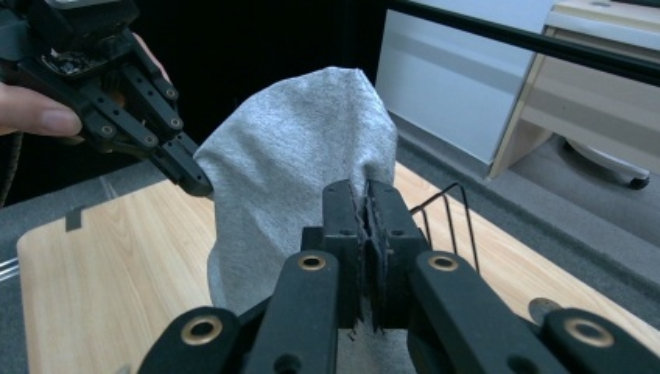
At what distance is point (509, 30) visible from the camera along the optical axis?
96.4 centimetres

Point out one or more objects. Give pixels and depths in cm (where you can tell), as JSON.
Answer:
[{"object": "small dark disc", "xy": [542, 307]}, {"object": "grey cloth", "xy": [296, 156], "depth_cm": 15.9}]

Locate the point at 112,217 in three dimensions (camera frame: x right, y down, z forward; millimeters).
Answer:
(-344, 49, 534)

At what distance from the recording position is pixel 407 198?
0.577 meters

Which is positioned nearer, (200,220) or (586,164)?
(200,220)

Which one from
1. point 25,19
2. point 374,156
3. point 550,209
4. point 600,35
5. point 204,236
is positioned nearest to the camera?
point 374,156

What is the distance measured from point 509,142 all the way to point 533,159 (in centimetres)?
32.7

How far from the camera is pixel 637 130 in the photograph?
1089 mm

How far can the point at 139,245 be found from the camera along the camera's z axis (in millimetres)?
494

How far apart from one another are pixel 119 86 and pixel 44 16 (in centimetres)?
5.5

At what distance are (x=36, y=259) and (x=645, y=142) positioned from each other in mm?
1576

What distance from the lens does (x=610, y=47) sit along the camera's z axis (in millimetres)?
1024

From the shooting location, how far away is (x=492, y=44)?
130.2cm

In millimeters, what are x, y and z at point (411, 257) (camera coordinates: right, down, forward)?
(19, 16, 76)

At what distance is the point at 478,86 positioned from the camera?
1418 millimetres

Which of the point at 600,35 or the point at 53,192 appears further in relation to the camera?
the point at 53,192

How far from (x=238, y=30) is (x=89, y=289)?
1218 millimetres

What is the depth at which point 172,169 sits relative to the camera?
20.7cm
